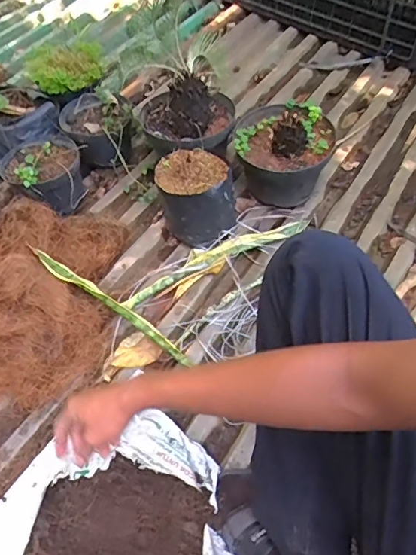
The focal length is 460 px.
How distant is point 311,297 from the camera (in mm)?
492

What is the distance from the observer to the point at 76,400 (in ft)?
1.865

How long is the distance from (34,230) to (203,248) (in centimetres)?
34.7

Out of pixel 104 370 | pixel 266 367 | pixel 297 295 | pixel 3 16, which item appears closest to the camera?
pixel 266 367

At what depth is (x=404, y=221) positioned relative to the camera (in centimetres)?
103.0

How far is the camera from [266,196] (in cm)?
106.1

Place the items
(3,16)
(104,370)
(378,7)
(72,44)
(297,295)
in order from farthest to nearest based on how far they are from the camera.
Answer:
(3,16)
(378,7)
(72,44)
(104,370)
(297,295)

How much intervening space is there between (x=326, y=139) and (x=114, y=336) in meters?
0.602

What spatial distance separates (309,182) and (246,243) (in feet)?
0.665

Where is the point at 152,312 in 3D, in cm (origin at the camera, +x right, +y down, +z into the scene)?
(-11.2, 6.9, 93.1)

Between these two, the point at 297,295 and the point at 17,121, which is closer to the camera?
the point at 297,295

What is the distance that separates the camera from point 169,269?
0.971 metres

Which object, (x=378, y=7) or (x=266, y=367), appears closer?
(x=266, y=367)

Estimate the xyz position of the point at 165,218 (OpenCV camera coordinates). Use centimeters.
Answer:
(-9.2, -13.0, 100.8)

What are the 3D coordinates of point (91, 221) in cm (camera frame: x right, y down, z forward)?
(-26.1, -12.6, 103.6)

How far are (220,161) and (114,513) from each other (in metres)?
0.659

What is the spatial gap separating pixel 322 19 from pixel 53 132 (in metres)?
1.062

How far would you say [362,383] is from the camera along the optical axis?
1.264 feet

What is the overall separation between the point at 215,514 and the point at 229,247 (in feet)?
1.680

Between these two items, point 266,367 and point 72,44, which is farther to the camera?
point 72,44

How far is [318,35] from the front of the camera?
158.3 centimetres

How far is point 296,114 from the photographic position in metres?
0.981

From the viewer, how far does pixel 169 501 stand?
668 mm
